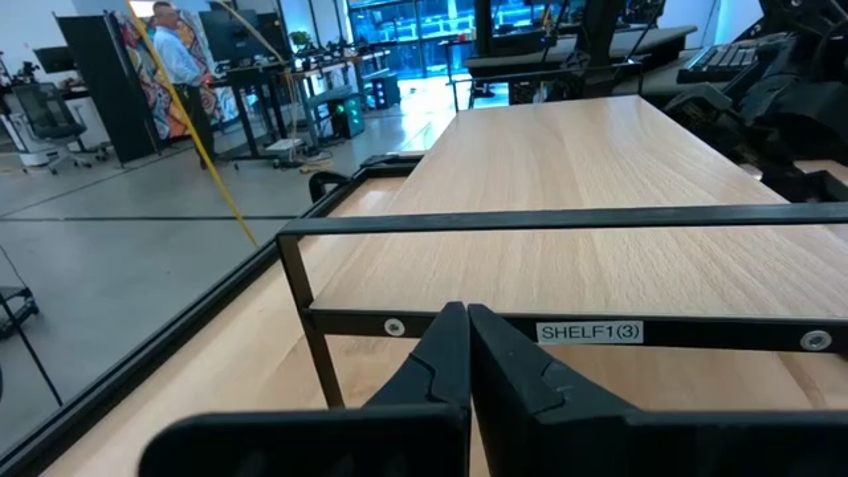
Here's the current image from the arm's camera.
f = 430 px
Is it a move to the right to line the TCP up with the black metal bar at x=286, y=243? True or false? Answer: false
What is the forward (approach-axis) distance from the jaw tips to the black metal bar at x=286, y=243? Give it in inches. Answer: approx. 1.9 in
